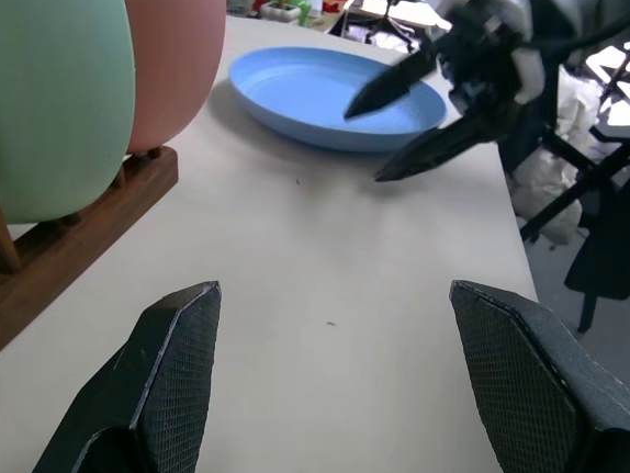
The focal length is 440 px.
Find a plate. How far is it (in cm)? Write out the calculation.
Pixel: (297, 91)
Edges: (230, 79), (441, 121)
Size in the image = √((441 − 230)² + (121 − 79)²) = 215 px
Actual size ≈ 18.4 cm
Depth = focal length × actual size / size in the image = 440 × 18.4 / 215 = 37.7 cm
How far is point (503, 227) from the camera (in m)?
0.296
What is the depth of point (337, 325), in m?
0.206
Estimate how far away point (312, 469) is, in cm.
15.3
